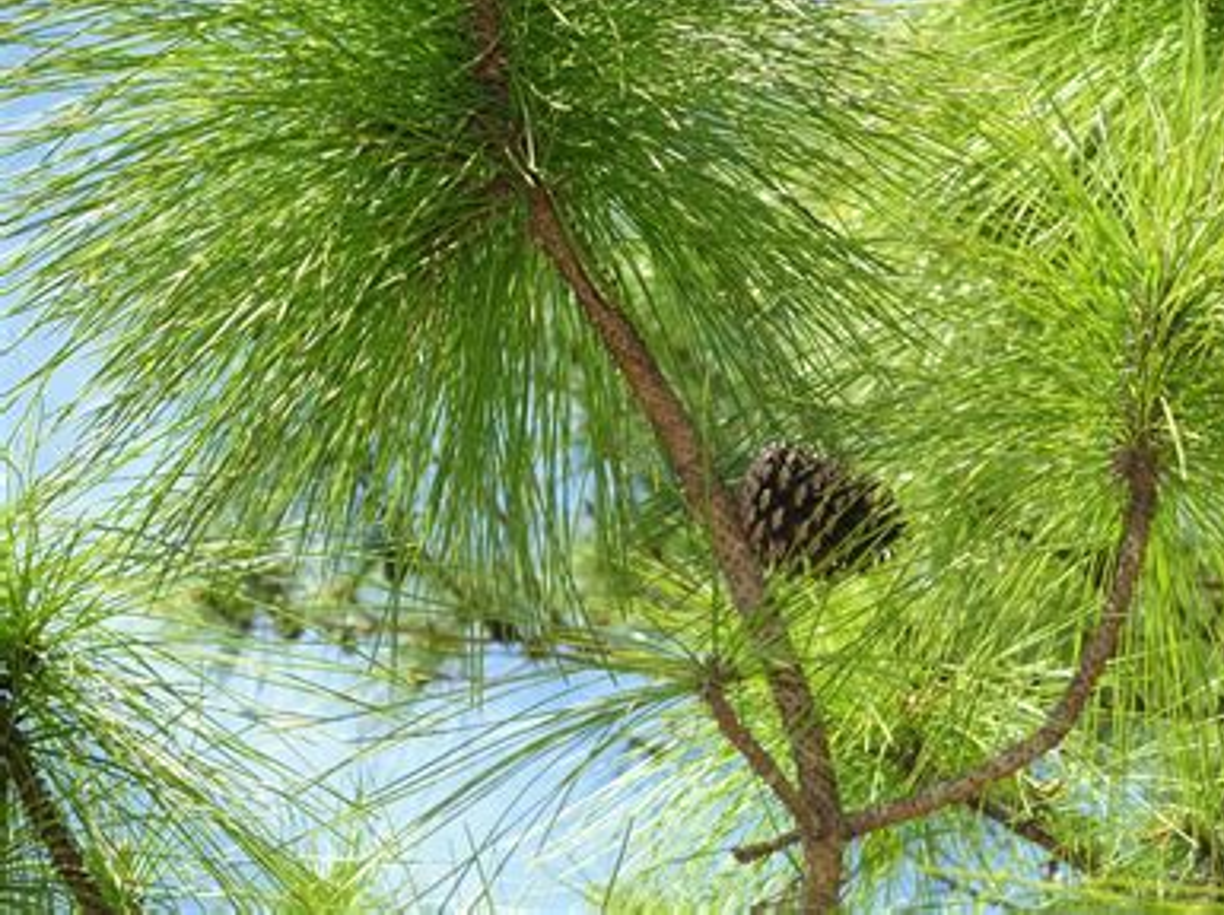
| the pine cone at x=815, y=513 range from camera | 1.78 m |
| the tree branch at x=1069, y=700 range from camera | 1.69 m |
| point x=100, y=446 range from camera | 1.73 m |
